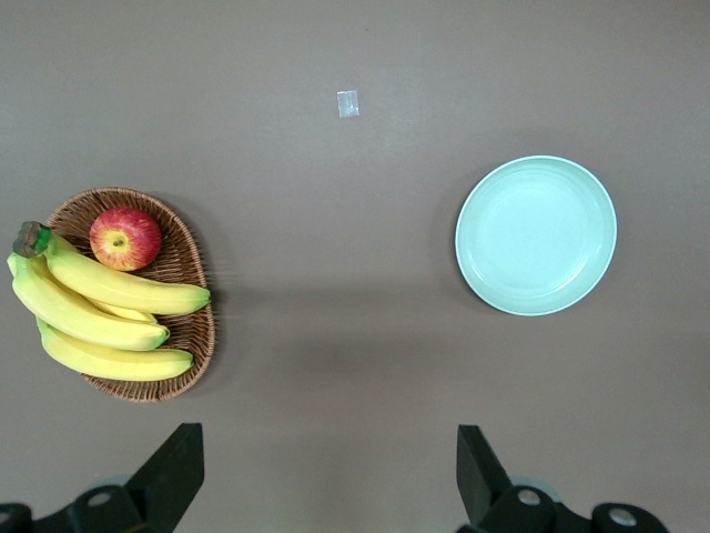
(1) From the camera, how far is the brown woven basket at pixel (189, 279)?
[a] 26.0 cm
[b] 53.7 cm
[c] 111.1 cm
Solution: b
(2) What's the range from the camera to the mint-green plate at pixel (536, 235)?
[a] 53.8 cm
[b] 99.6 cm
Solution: a
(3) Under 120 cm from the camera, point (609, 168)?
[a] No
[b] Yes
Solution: b
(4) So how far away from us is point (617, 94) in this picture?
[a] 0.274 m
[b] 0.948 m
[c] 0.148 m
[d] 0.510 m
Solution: d
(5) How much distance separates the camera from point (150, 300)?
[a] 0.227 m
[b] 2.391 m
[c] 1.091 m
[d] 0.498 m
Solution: d
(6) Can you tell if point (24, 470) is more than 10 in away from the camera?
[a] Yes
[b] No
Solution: a
